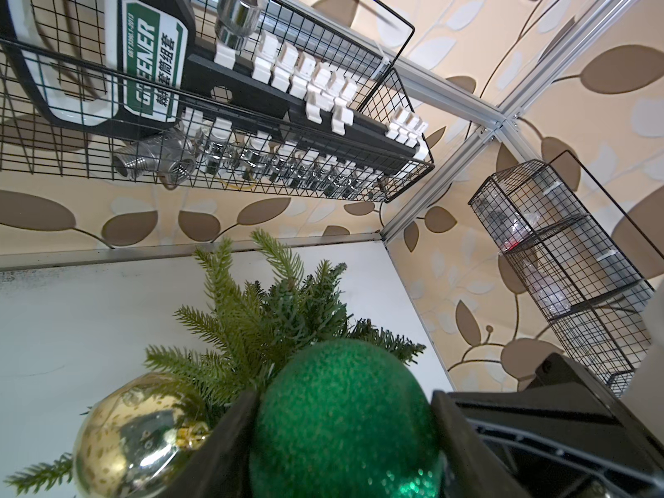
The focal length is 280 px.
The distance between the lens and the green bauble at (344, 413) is 2.8in.
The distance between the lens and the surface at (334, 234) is 30.4in.
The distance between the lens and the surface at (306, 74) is 8.2in.
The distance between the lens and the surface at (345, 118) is 8.9in.
